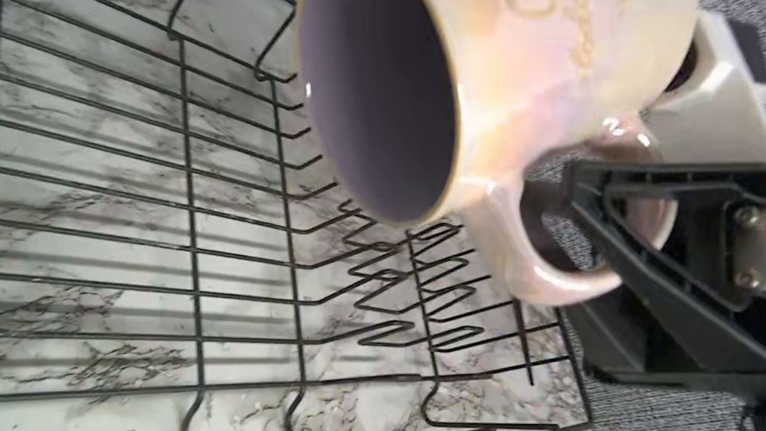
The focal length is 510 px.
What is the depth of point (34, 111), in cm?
28.6
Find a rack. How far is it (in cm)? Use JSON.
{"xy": [80, 236], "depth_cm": 28.2}
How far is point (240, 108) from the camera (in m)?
0.397
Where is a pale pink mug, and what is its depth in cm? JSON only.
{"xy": [495, 24], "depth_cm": 12.9}
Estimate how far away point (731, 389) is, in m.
0.170
